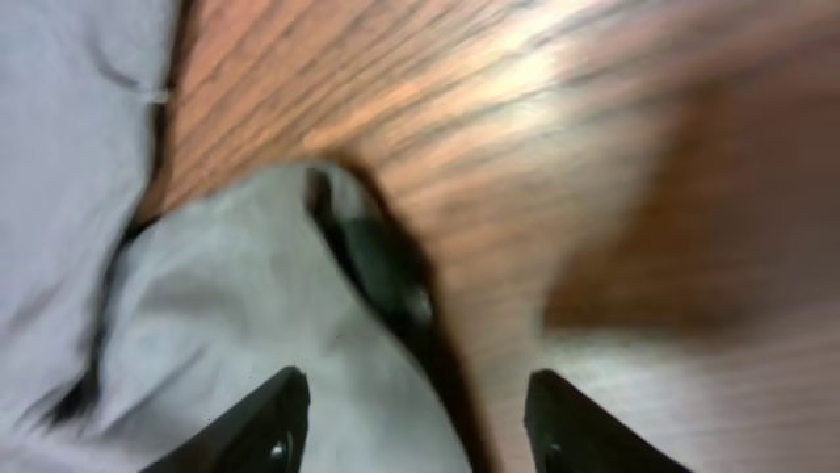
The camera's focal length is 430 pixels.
- gripper-frame offset to the hem seen at (378,270)?
- 11 millimetres left; 12 millimetres up; 34 millimetres forward
- lateral offset of the grey cloth seen at (225,302) from the gripper fingers?
- 67 millimetres left
- How far must I push the gripper forward so the fingertips line up with the grey cloth seen at (225,302)?
- 53 millimetres
